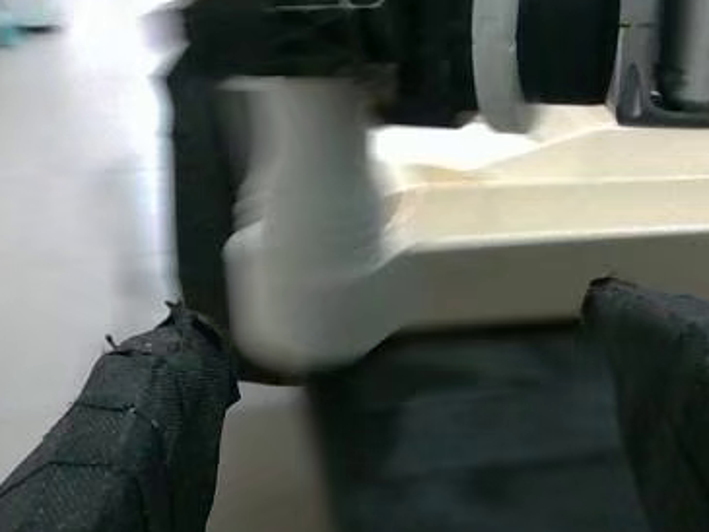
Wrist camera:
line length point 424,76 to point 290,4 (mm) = 44
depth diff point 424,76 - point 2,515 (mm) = 155
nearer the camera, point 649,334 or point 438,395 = point 649,334
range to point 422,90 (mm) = 227
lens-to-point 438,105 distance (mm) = 229
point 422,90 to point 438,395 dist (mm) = 98
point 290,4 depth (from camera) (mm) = 224
